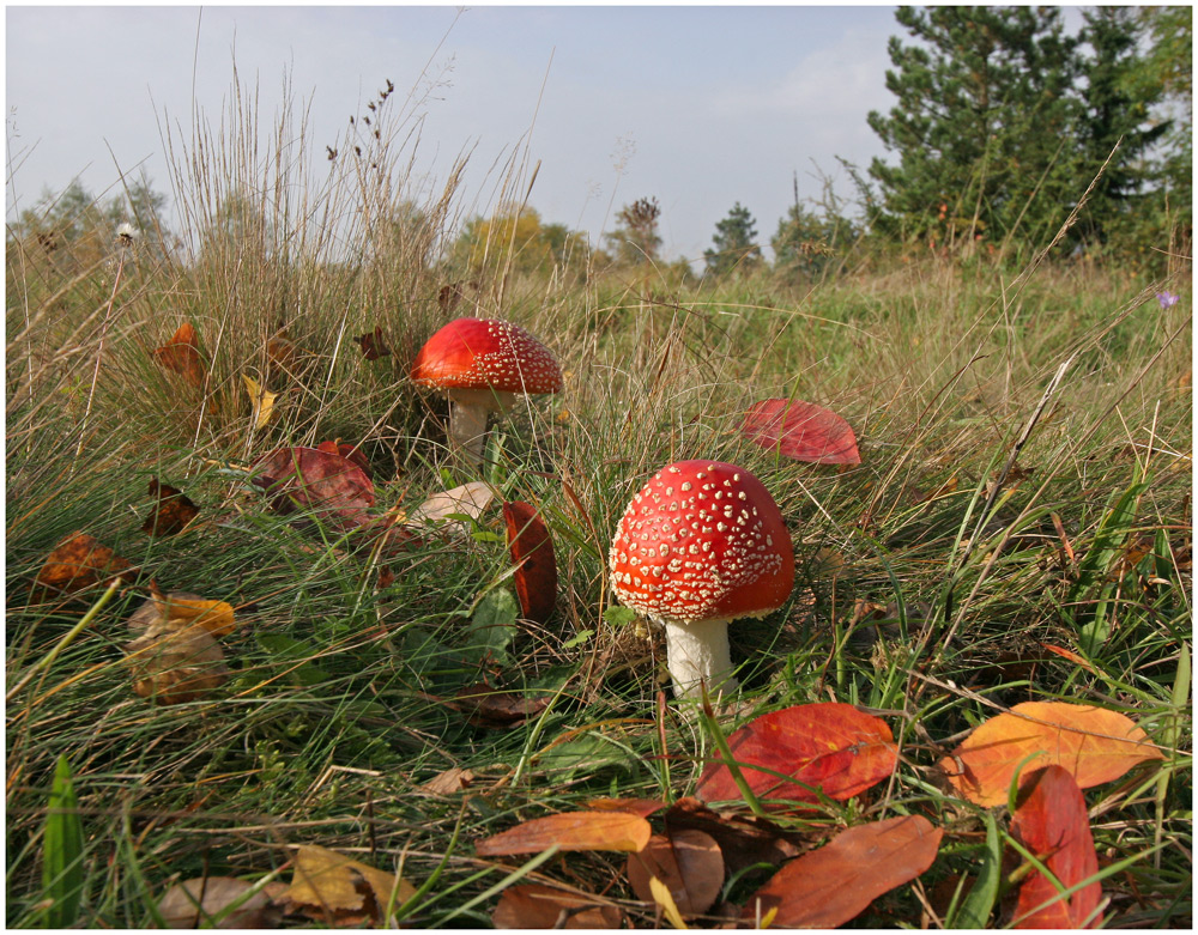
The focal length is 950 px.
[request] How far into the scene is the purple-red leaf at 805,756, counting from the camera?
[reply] 39.6 centimetres
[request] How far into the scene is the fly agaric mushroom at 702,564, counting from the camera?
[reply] 43.7 centimetres
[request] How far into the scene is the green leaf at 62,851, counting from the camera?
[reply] 31.6 centimetres
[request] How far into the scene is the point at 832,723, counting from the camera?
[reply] 40.2 centimetres
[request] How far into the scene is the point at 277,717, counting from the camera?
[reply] 43.1 centimetres
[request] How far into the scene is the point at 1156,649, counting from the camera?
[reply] 51.8 centimetres
